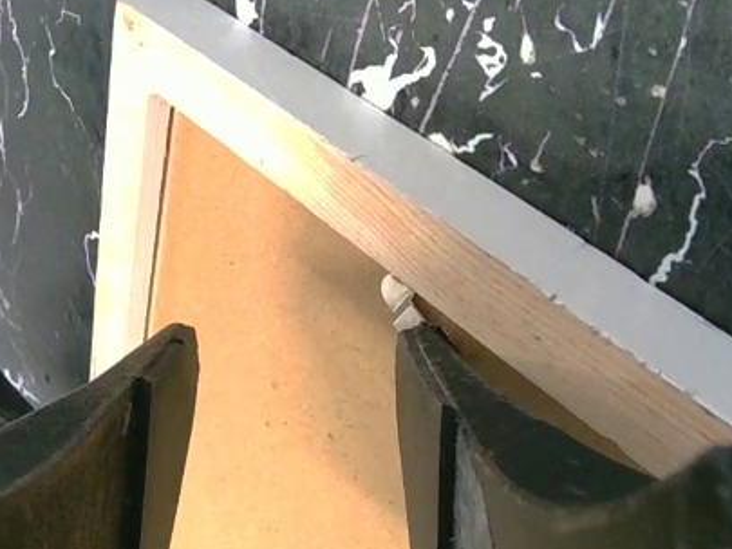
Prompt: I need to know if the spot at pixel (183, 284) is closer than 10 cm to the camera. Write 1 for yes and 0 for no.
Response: 0

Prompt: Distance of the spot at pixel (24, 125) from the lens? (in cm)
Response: 26.3

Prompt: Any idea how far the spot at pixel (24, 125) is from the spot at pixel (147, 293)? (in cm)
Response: 9.3

